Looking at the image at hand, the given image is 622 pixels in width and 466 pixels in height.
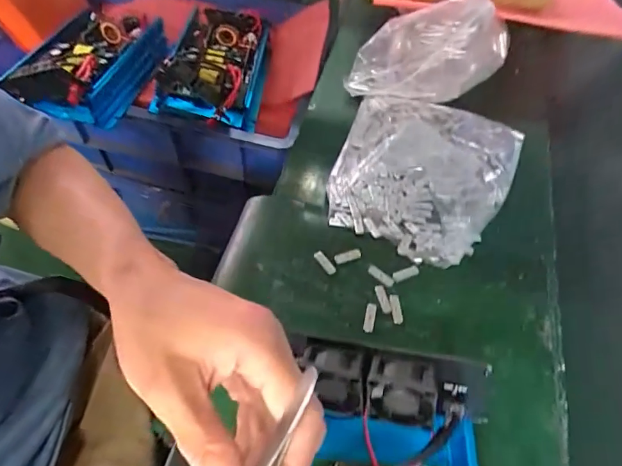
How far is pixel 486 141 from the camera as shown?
0.46 meters

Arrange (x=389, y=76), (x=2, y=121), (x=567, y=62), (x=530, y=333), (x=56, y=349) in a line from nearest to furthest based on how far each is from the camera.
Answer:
(x=2, y=121), (x=530, y=333), (x=56, y=349), (x=389, y=76), (x=567, y=62)

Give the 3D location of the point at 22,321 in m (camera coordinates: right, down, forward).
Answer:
(-0.267, 0.082, 0.393)

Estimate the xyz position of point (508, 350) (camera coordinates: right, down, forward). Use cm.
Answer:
(16.6, 9.9, 35.7)

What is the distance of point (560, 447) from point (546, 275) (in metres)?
0.14

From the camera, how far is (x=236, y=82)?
2.196 feet

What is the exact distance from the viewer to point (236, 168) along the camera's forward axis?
0.72 meters

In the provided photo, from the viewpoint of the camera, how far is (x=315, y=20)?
85.3 centimetres

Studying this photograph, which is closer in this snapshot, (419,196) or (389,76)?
(419,196)

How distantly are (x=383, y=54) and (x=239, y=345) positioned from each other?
437 mm

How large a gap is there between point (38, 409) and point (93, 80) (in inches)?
17.59

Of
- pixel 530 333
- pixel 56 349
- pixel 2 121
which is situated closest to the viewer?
pixel 2 121

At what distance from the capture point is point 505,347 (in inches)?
14.11

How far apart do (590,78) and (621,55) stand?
0.04 meters

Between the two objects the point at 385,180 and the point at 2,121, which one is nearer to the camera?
the point at 2,121

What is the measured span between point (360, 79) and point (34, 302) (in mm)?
428

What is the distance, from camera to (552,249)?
40.6 cm

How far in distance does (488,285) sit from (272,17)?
76.2 cm

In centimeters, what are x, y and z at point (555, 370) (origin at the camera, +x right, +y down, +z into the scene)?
(20.2, 11.4, 35.2)

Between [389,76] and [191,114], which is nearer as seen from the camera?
[389,76]

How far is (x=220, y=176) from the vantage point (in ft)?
2.47

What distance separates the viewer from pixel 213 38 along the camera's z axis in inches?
29.51

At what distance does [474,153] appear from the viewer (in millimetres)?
458
